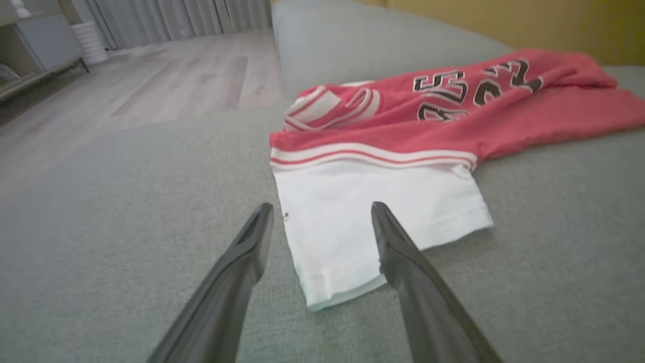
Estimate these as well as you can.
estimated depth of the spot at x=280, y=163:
20.1 centimeters
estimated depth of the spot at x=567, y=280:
12.4 centimeters
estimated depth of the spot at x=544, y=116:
22.5 centimeters
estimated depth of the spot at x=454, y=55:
52.3 centimeters
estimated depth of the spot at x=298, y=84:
55.9 centimeters
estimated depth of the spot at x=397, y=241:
8.0 centimeters
